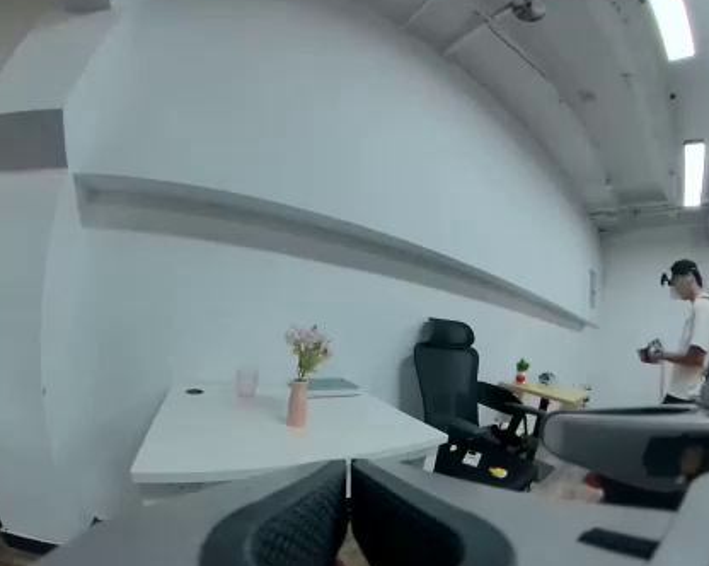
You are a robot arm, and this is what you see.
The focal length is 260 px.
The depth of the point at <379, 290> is 134 centimetres.
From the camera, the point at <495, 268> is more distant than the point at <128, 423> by 98 centimetres.
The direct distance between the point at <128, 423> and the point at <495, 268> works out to 218 centimetres.
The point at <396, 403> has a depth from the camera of 134 centimetres.
